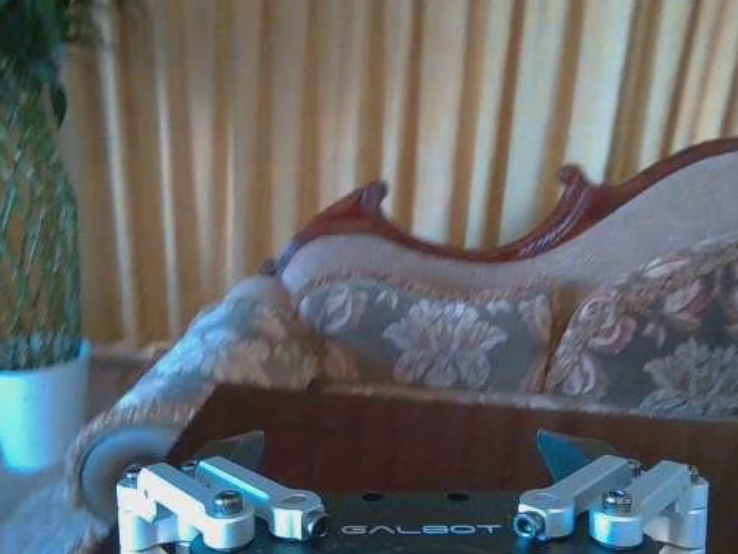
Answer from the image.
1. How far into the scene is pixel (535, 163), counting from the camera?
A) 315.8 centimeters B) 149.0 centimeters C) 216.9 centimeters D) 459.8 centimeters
C)
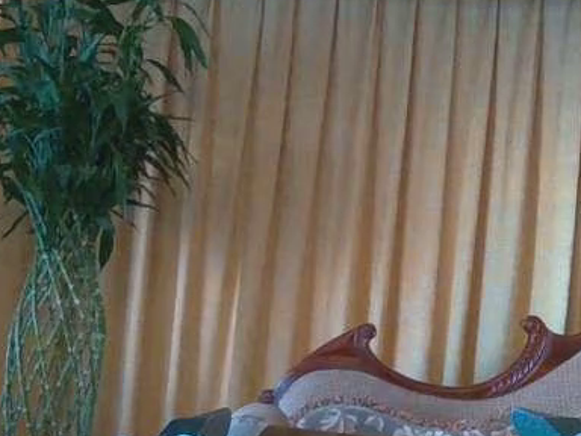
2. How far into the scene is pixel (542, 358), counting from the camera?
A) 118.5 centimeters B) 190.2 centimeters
B)
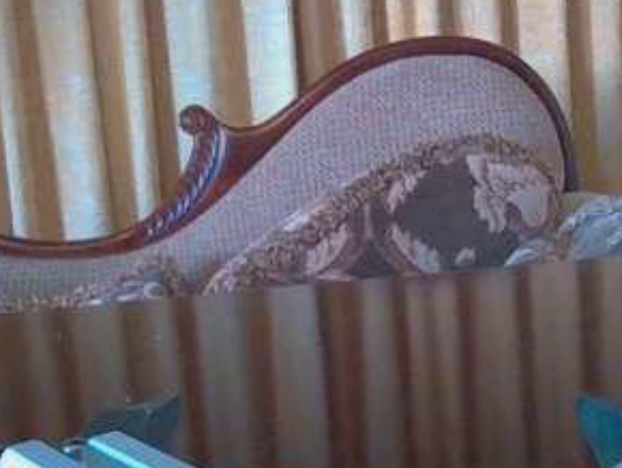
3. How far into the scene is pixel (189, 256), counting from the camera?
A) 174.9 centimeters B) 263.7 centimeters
A)
